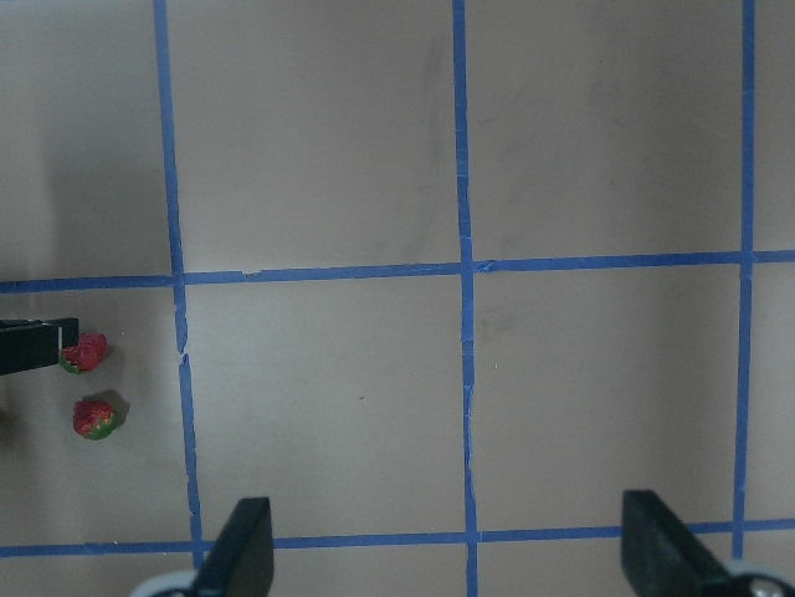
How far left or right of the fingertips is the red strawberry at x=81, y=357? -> left by 27.1 cm
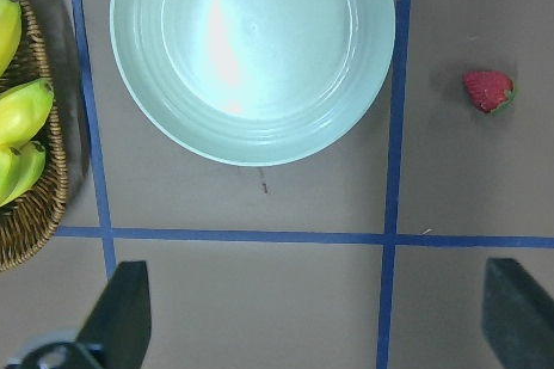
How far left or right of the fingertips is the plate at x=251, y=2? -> left by 3.5 cm
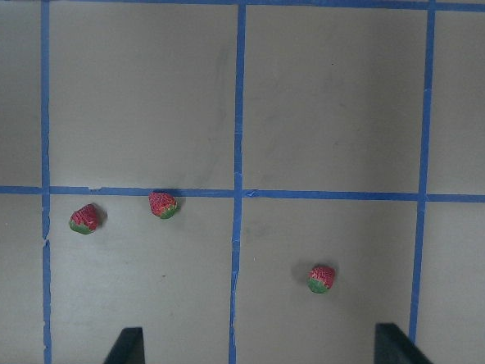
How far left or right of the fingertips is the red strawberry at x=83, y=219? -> left by 18.9 cm
